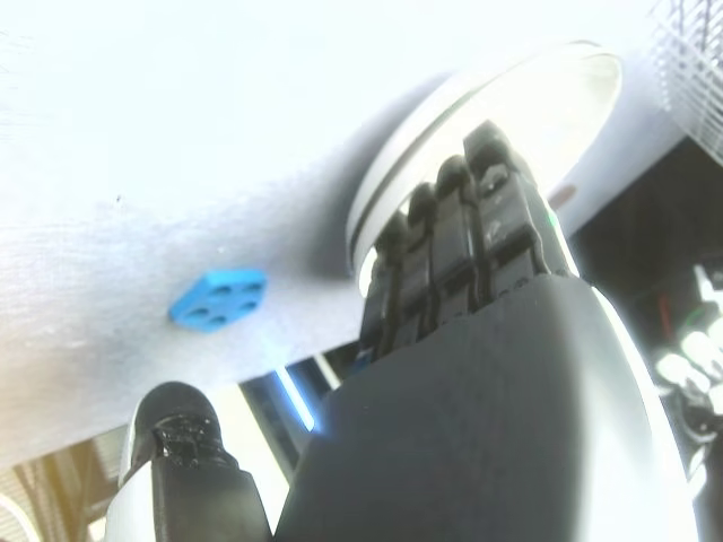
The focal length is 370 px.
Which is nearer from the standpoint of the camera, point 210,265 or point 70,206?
point 70,206

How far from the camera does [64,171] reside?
113 millimetres

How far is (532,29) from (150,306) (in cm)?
23.3

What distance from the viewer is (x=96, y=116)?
10.6 cm

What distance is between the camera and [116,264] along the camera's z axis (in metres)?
0.15

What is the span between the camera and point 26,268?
130 millimetres

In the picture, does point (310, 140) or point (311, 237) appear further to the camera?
point (311, 237)

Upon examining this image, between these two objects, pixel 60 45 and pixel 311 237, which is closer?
pixel 60 45

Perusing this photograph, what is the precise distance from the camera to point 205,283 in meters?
0.19

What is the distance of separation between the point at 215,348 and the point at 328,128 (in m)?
0.18

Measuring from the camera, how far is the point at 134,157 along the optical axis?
122 mm

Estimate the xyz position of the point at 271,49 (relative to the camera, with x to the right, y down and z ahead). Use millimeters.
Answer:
(-37, -78, 120)

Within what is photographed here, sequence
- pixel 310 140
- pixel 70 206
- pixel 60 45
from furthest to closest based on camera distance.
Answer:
1. pixel 310 140
2. pixel 70 206
3. pixel 60 45

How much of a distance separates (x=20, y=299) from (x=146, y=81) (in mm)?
100

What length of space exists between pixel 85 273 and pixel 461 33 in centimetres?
18.5

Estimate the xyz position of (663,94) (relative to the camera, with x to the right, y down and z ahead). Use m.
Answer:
(0.287, -0.201, 0.378)

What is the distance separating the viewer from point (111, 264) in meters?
0.15

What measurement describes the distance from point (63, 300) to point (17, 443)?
13.5 cm

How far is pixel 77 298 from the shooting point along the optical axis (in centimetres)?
15.4

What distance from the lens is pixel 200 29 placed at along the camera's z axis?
10.4 cm

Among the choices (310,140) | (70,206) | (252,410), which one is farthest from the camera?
(252,410)

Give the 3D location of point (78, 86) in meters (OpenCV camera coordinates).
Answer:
(-0.083, -0.054, 0.098)

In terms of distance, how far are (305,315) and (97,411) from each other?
5.93 inches
